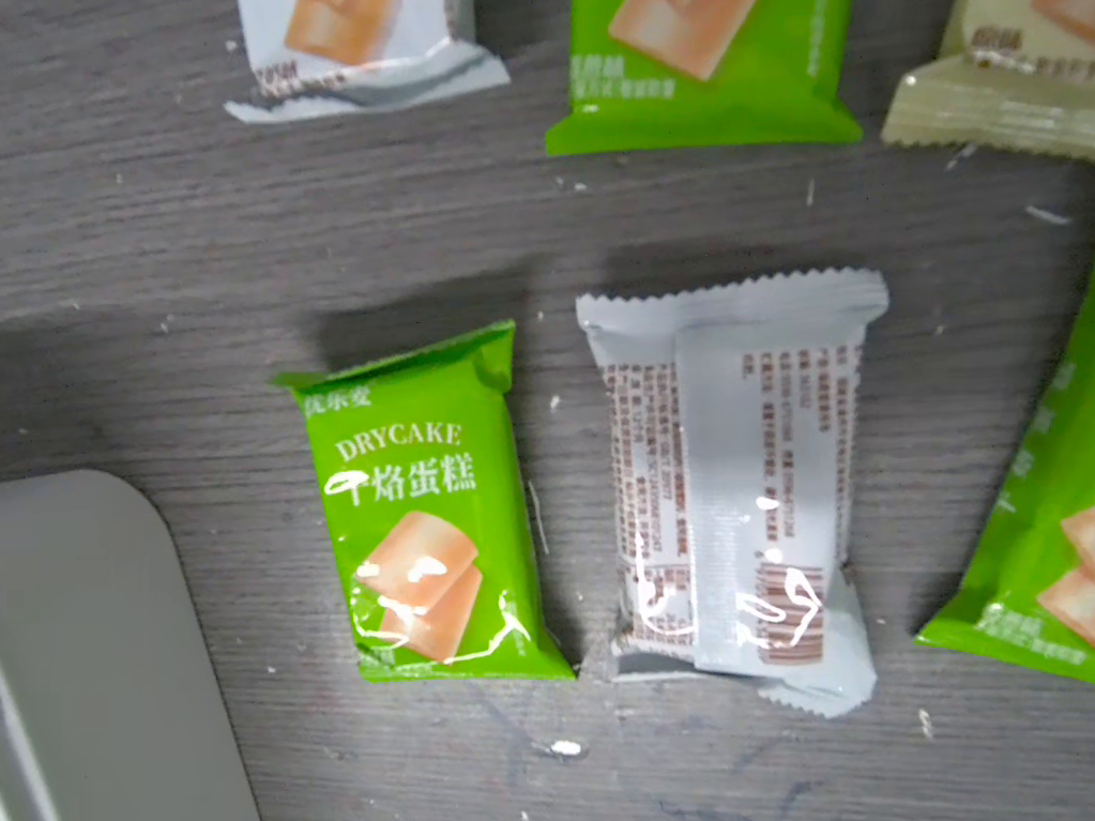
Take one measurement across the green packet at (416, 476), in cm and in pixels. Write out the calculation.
True size ≈ 6.8 cm
Edges: (396, 355), (451, 677)
Size in pixels = √((451 - 396)² + (677 - 355)²) = 327 px
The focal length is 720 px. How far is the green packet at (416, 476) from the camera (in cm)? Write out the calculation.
Depth = focal length × true size / size in pixels = 720 × 6.8 / 327 = 15.0 cm
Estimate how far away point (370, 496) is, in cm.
15.4
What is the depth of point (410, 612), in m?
0.159
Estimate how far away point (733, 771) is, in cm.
16.9
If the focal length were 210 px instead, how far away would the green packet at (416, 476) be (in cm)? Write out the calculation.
Depth = focal length × true size / size in pixels = 210 × 6.8 / 327 = 4.4 cm
